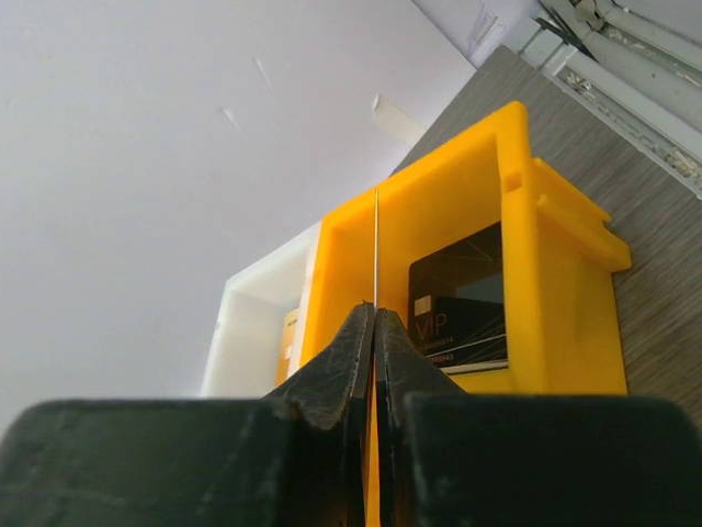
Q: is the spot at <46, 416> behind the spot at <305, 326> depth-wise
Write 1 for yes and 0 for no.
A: 0
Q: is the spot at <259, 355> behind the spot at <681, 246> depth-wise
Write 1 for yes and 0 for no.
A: 1
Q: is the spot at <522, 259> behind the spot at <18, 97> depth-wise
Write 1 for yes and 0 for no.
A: 0
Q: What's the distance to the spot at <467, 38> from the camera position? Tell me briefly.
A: Depth: 12.6 in.
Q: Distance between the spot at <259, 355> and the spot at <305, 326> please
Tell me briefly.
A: Around 4.5 in.
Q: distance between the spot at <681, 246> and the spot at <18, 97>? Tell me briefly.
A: Somewhere around 14.5 in.
